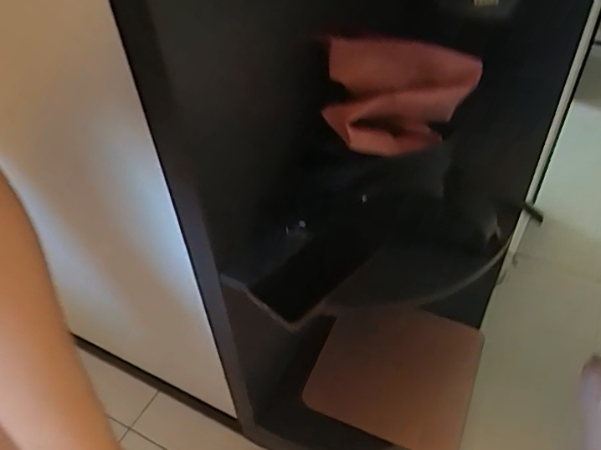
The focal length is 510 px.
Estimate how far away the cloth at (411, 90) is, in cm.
64.2
